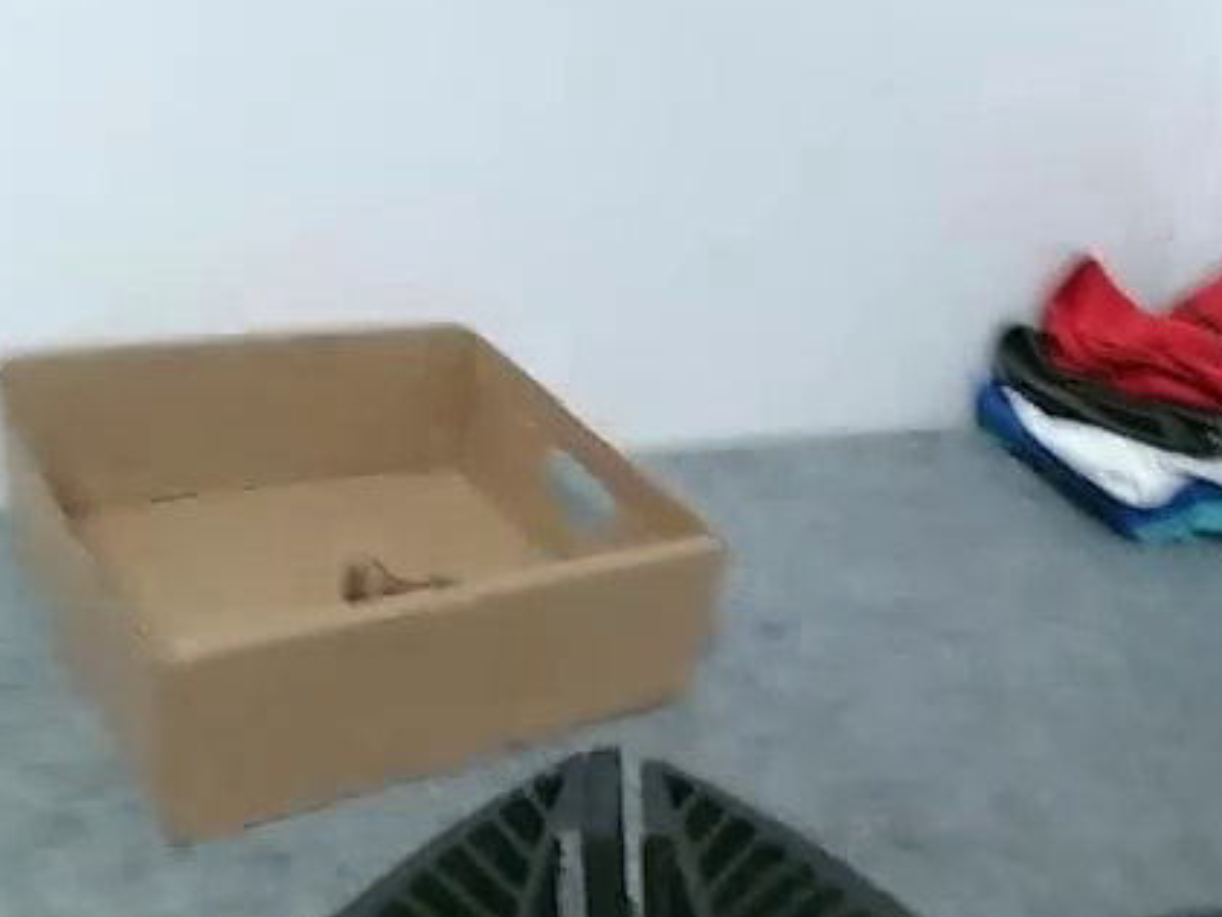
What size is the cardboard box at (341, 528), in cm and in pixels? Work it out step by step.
True span ≈ 20.2 cm
Edge pixels: (55, 612), (612, 450)
Apparent span = √((612 - 55)² + (612 - 450)²) = 580 px
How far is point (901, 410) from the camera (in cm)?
74.7
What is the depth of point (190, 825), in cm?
37.3
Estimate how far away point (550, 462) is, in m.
0.536
